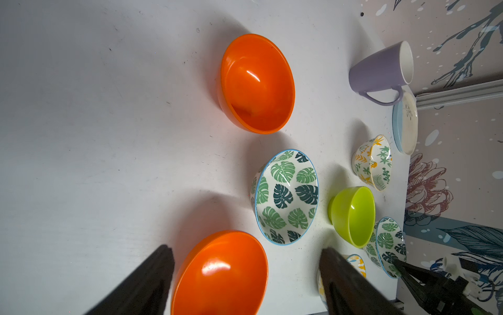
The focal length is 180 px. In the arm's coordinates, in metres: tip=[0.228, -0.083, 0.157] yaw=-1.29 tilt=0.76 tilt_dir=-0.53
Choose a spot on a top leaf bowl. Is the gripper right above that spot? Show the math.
Top leaf bowl: at (283, 194)
Going straight down, the gripper lands at: (180, 201)
Error right in the picture ≈ 0.157 m
Error up in the picture ≈ -0.006 m, ignoring height (the point only appears above the landing spot because of the viewpoint)
Picture right, in the arm's axes = (cos(yaw), sin(yaw)) = (cos(-1.29), sin(-1.29)) = (0.277, -0.961)
Picture up, in the arm's axes = (-sin(yaw), cos(yaw)) = (0.961, 0.277)
Move = error right × picture right + error up × picture up = 0.157 × (0.277, -0.961) + (-0.006) × (0.961, 0.277) = (0.038, -0.153) m
Target = tip + move = (0.228, -0.083) + (0.038, -0.153) = (0.266, -0.236) m
Length of the move = √(0.038² + (-0.153)²) = 0.158 m
Lined up (within 0.02 m)? 0.158 ≥ 0.02, so no
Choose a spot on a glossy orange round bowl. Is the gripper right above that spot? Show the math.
Glossy orange round bowl: at (222, 278)
Going straight down, the gripper lands at: (180, 201)
Error right in the picture ≈ 0.047 m
Error up in the picture ≈ -0.094 m
Picture right, in the arm's axes = (cos(yaw), sin(yaw)) = (cos(-1.29), sin(-1.29)) = (0.277, -0.961)
Picture up, in the arm's axes = (-sin(yaw), cos(yaw)) = (0.961, 0.277)
Move = error right × picture right + error up × picture up = 0.047 × (0.277, -0.961) + (-0.094) × (0.961, 0.277) = (-0.077, -0.071) m
Target = tip + move = (0.228, -0.083) + (-0.077, -0.071) = (0.151, -0.154) m
Length of the move = √((-0.077)² + (-0.071)²) = 0.105 m
Lined up (within 0.02 m)? 0.105 ≥ 0.02, so no
